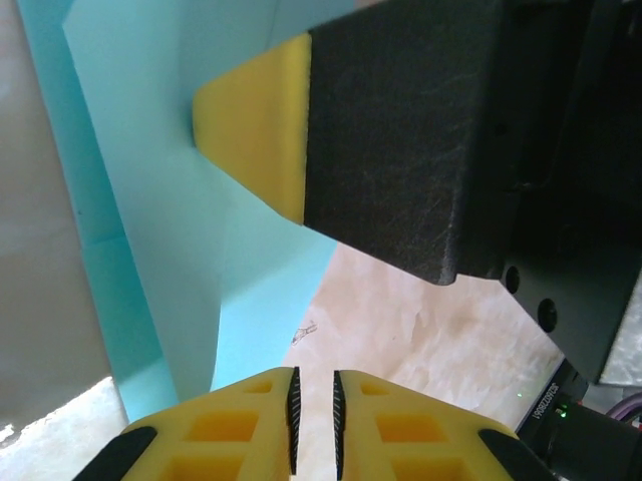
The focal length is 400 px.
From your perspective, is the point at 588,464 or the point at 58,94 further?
the point at 588,464

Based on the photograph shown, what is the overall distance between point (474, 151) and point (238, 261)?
0.242 feet

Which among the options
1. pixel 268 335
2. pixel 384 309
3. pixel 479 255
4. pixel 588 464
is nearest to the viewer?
pixel 479 255

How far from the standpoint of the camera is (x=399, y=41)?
65 millimetres

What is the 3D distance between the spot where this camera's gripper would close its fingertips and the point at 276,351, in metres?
0.042

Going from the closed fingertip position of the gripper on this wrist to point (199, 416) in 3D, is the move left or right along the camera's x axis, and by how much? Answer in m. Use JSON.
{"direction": "left", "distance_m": 0.021}

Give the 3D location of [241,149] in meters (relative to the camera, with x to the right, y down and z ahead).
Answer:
(-0.016, -0.020, 0.086)

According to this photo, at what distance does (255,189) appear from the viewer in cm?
8.5

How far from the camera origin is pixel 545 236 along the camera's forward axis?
0.075m

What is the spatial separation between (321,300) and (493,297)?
143mm

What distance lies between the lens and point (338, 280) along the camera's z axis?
14.7 centimetres

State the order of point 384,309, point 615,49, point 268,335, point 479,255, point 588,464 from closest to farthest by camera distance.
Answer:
1. point 615,49
2. point 479,255
3. point 268,335
4. point 384,309
5. point 588,464

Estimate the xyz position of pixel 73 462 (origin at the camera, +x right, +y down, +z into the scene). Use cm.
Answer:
(-6.0, 5.4, 9.6)

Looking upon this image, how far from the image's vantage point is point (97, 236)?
0.091m

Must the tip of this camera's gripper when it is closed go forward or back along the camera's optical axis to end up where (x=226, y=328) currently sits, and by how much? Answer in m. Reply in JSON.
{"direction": "forward", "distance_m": 0.025}

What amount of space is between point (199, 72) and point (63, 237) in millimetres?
51

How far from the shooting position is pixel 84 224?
89mm

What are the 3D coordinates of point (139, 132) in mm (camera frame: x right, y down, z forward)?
(-41, -26, 93)

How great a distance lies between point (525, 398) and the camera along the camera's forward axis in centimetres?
31.5

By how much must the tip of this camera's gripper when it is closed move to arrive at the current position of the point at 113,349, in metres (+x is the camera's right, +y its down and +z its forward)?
(-0.051, -0.008, 0.004)

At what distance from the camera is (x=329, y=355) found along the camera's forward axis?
151 mm

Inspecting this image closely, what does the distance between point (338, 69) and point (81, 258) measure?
0.070 metres

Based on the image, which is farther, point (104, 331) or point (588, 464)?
point (588, 464)

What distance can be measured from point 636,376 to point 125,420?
0.367 ft

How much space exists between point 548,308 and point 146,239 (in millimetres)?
91

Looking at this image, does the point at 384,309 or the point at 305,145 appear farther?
the point at 384,309

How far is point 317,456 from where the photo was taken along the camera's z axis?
15.7 centimetres
